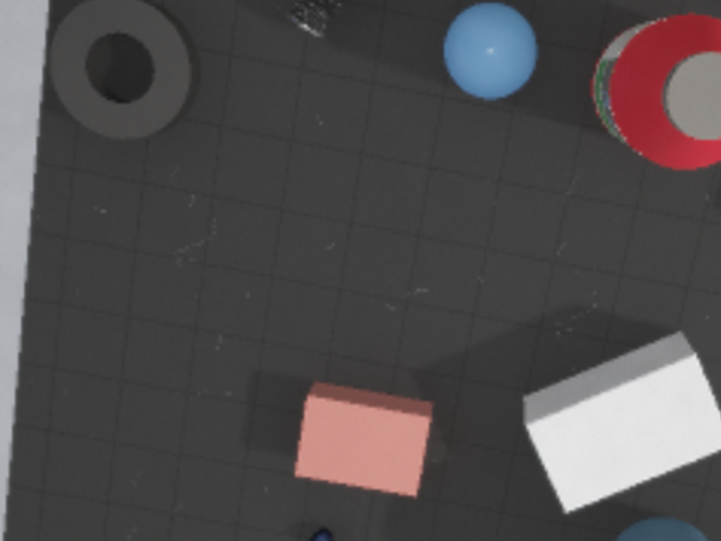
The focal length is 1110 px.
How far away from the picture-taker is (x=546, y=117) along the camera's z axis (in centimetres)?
54.1

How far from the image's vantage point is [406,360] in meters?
0.573

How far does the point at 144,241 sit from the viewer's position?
0.578m

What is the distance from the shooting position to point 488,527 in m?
0.584

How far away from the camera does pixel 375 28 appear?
544 mm
